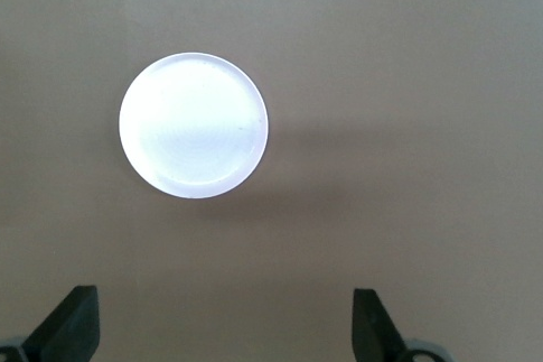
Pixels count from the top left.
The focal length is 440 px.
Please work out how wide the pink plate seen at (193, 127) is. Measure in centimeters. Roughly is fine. 19 centimeters.
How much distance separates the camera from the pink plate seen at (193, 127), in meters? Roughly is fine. 0.56 meters.
